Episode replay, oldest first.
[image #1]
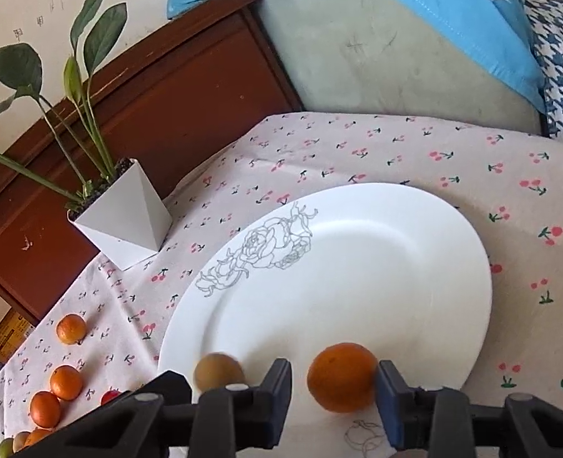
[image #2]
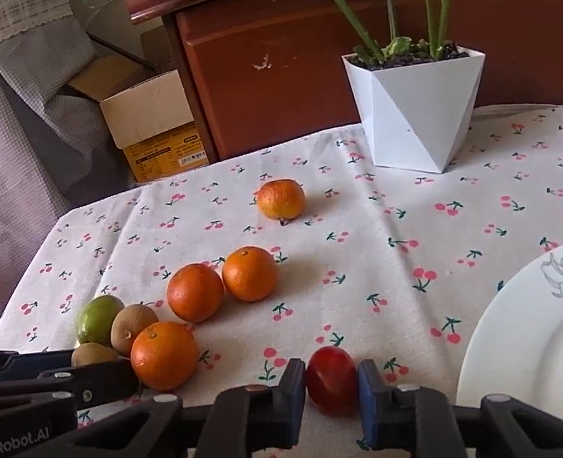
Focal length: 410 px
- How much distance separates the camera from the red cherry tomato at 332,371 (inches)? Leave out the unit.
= 5.3
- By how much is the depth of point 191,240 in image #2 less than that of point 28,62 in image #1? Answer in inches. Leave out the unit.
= 3.4
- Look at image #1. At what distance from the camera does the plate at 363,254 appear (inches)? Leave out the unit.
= 9.7
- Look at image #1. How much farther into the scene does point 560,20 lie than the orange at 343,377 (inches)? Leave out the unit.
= 6.5
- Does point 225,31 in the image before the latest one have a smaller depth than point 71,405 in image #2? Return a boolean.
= False
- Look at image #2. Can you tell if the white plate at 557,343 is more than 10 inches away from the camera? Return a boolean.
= False
